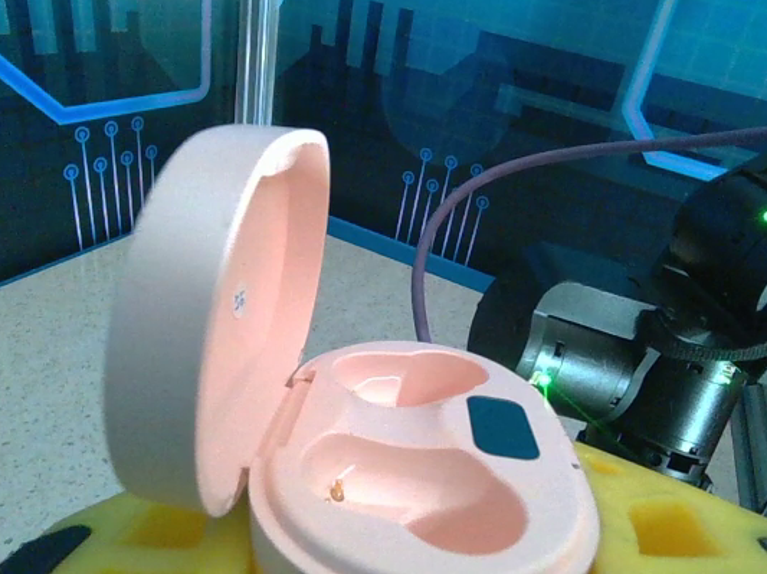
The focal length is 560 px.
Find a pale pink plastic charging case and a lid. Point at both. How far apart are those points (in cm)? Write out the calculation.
Pale pink plastic charging case: at (331, 527), depth ~ 5.9 cm
Lid: at (216, 294), depth ~ 5.4 cm
Difference in the image plane ~ 2.7 cm
Depth difference = 5.9 - 5.4 = 0.5 cm
Straight-line distance = sqrt(difference in the image plane**2 + depth difference**2) = sqrt(2.7**2 + 0.5**2) = 2.7 cm
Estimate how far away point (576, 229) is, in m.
0.702
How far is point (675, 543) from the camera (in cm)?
7.3
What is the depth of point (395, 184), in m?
0.787
